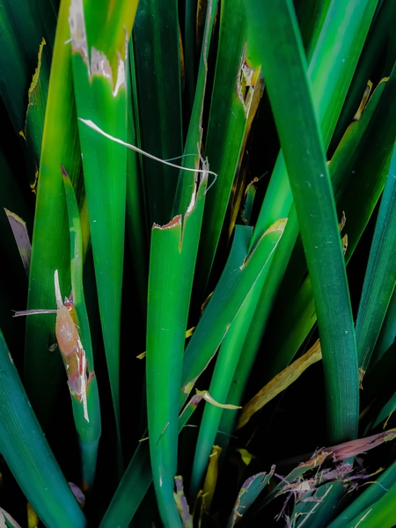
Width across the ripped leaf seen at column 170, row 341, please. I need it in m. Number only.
0.033

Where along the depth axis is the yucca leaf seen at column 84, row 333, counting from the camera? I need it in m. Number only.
0.481

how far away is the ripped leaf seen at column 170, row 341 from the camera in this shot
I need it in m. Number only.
0.484

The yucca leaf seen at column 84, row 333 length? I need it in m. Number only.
0.255

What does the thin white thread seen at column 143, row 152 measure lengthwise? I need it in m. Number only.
0.095

